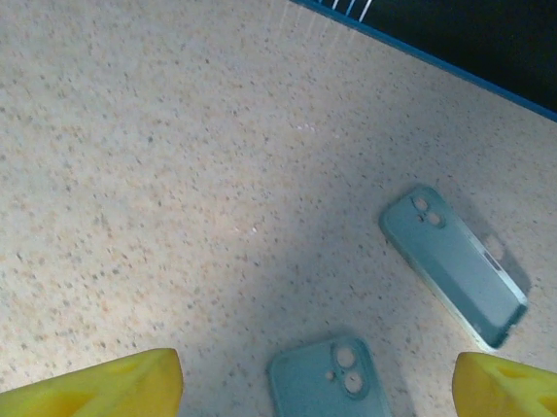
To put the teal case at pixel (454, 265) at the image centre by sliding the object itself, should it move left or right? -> Left
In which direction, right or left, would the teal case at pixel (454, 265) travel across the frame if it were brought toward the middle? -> Left
